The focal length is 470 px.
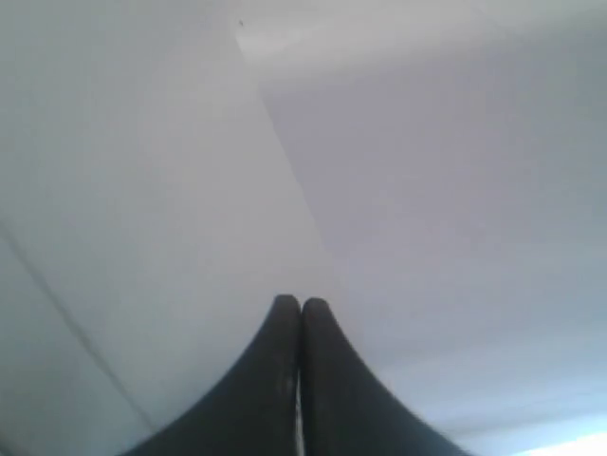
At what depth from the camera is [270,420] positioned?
66mm

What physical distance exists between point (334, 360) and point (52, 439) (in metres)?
0.396

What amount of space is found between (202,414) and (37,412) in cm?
39.3

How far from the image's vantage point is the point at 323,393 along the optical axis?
0.248ft

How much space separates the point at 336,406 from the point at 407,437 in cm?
1.2

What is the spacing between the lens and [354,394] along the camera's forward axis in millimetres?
75

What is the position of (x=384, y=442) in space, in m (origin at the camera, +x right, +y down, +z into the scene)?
(0.011, 0.030, 0.061)

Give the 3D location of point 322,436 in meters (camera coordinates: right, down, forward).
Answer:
(0.003, 0.031, 0.065)

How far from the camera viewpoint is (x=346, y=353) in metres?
0.089

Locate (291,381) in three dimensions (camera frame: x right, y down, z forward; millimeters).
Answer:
(-2, 30, 80)

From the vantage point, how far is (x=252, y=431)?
62 mm

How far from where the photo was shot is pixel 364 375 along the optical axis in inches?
3.22

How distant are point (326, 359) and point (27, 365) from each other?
0.389m

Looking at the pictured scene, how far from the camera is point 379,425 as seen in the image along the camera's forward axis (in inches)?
2.61

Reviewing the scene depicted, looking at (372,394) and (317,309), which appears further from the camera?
(317,309)

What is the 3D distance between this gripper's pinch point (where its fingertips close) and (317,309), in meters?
0.015

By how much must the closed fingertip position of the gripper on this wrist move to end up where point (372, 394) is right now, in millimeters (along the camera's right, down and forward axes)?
(12, -2, -45)

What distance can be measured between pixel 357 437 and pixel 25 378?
1.333 ft

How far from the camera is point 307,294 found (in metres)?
0.406

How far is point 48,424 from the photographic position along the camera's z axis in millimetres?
383
